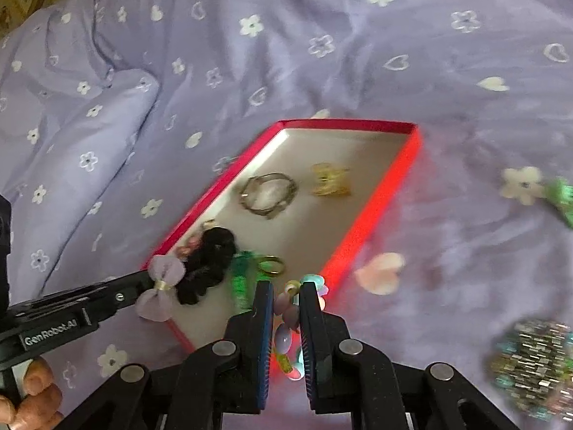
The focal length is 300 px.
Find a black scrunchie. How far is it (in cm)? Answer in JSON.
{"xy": [207, 265], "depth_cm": 29.6}
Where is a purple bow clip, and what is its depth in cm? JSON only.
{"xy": [166, 270], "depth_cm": 19.2}
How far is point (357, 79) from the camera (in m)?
0.396
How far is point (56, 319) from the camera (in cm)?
11.6
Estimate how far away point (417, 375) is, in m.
0.066
